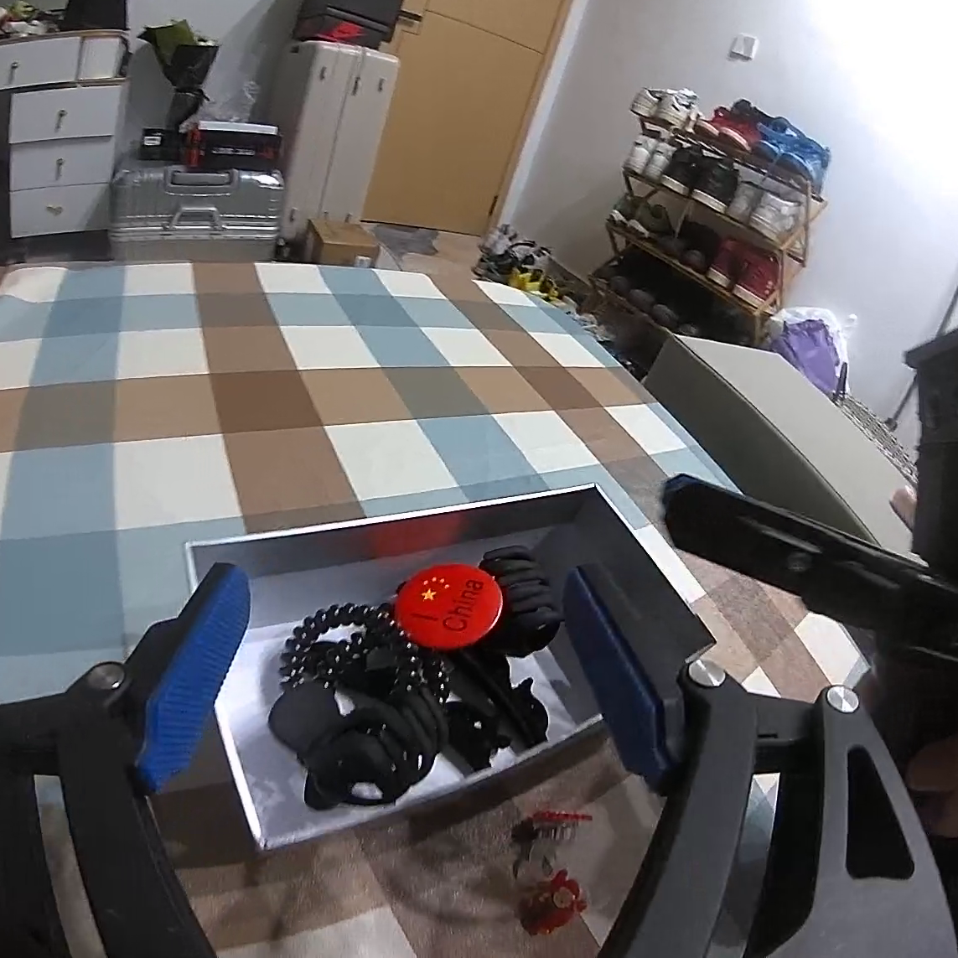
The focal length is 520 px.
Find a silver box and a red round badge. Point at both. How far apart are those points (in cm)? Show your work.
Silver box: pixel (308, 570), depth ≈ 18.3 cm
Red round badge: pixel (447, 608), depth ≈ 19.2 cm
Offset in the image plane ≈ 5.5 cm
Depth offset = 19.2 - 18.3 = 0.9 cm
Total distance = sqrt(offset in the image plane^2 + depth offset^2) = sqrt(5.5^2 + 0.9^2) = 5.6 cm
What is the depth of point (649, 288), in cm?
152.0
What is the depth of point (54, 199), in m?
1.146
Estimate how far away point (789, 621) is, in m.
0.278
